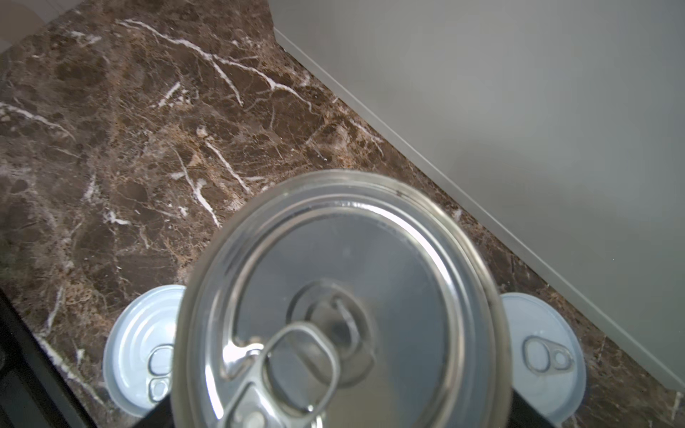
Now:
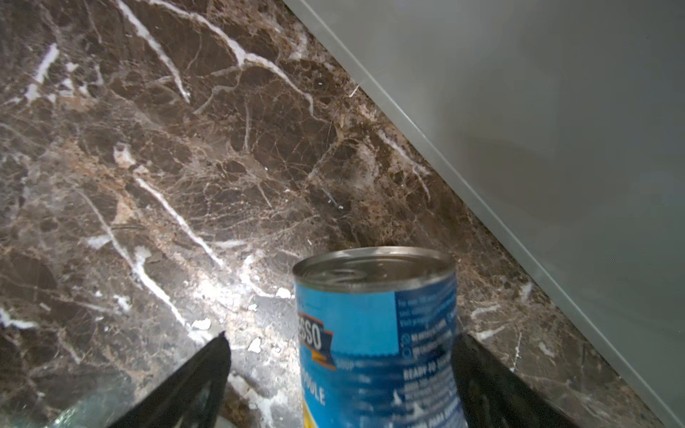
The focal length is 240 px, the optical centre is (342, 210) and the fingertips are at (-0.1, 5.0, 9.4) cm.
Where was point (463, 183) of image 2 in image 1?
[405, 144]
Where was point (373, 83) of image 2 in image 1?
[344, 93]
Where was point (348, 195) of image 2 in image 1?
[330, 152]
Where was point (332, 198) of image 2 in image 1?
[320, 154]
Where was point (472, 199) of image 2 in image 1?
[412, 154]
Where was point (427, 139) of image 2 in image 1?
[381, 121]
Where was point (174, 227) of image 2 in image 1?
[222, 168]
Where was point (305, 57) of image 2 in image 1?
[308, 85]
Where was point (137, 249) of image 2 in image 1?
[198, 180]
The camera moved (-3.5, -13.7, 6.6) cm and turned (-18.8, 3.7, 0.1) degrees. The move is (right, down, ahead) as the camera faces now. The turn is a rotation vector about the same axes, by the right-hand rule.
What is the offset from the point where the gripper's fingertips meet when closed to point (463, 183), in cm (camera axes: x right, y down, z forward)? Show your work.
Same point in image 1: (405, 144)
Lens distortion: small
Without the rotation = (405, 144) rotated by (18.8, -3.7, -0.1) degrees = (397, 49)
Disparity in y = 49 - 183 = -134 px
Pixels from centre = 49 - 210 = -161 px
Depth = (focal length * move down - pixels from centre * move ahead) / disparity = (240 * (-13.7) - (-161) * 6.6) / (-134) = (-3288 - (-1062.6)) / (-134) = -2225.4 / (-134) = 16.6 cm
Right of the camera = (x - centre x) * depth / focal length = (463 - 342) * 16.6 / 240 = 8.4 cm
Down from the camera = (y - centre y) * depth / focal length = (183 - 210) * 16.6 / 240 = -1.9 cm
From the fingertips = (right, down, depth) - fingertips = (8.4, -1.9, 16.6) - (-0.1, 5.0, 9.4) = (8.5, -6.9, 7.2) cm
Would the fingertips close on that exact spot? no
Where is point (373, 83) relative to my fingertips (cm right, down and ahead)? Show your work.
Same point in image 1: (344, 93)
Lens distortion: small
Without the rotation = (344, 93) rotated by (18.8, -3.7, -0.1) degrees = (326, -29)
Disparity in y = -29 - 83 = -112 px
Pixels from centre = -29 - 210 = -239 px
Depth = (focal length * move down - pixels from centre * move ahead) / disparity = (240 * (-13.7) - (-239) * 6.6) / (-112) = (-3288 - (-1577.4)) / (-112) = -1710.6 / (-112) = 15.3 cm
Right of the camera ≈ 1.9 cm
Down from the camera ≈ -7.6 cm
From the fingertips = (right, down, depth) - fingertips = (1.9, -7.6, 15.3) - (-0.1, 5.0, 9.4) = (2.0, -12.6, 5.9) cm
Would the fingertips close on that exact spot? no
